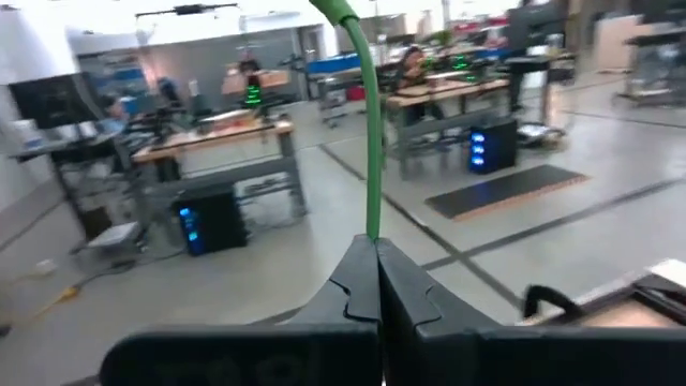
I'd like to know which is nearer the camera: point column 394, row 216 or point column 406, row 261.
Point column 406, row 261 is in front.
depth of point column 388, row 71
The depth is 3.54 metres.
Using depth, how far is point column 406, row 261 from point column 388, row 71?
About 3.71 metres.
Calculate the distance from point column 337, row 166 to point column 394, row 216.
Roughly 1.51 metres.
